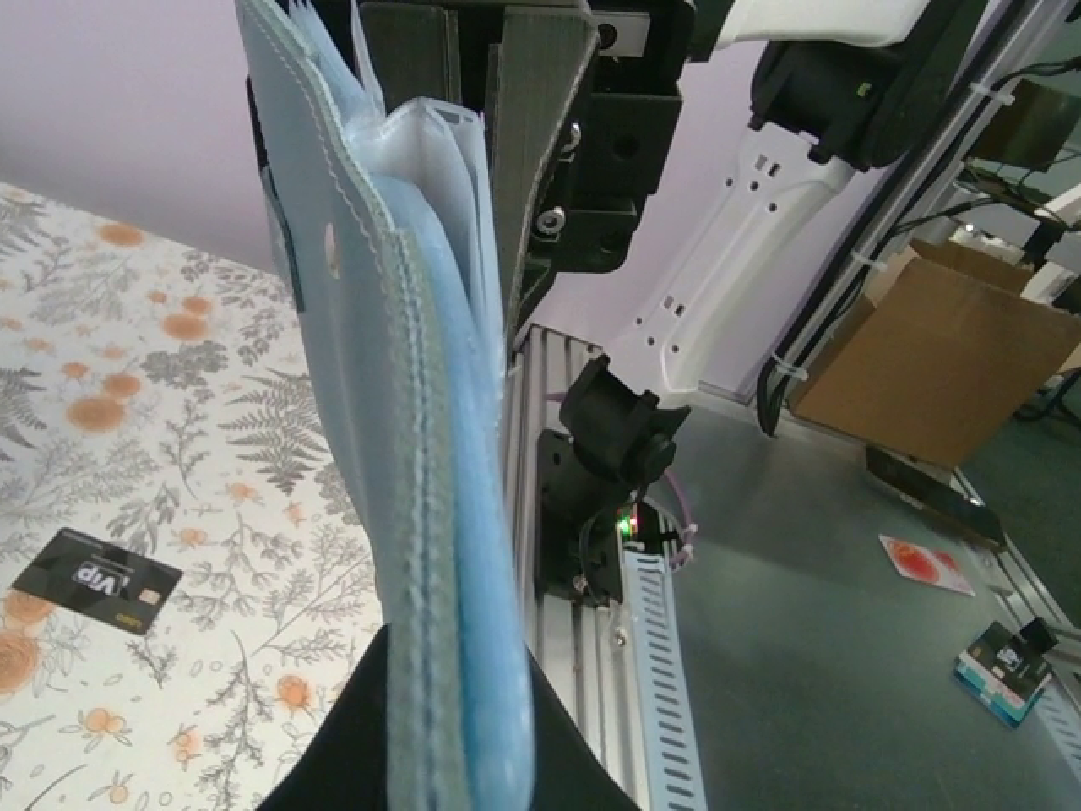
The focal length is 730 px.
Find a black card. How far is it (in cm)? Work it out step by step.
Pixel: (88, 575)
Endpoints: (38, 557), (163, 604)
Apparent span = sqrt((163 - 38)**2 + (604 - 557)**2) = 134 px
Physical span ~ 8.4 cm
Distance from the camera = focal length * physical span / apparent span = 730 * 8.4 / 134 = 45.8 cm
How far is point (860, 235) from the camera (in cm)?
77.6
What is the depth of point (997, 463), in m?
2.410
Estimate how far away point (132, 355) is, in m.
0.631
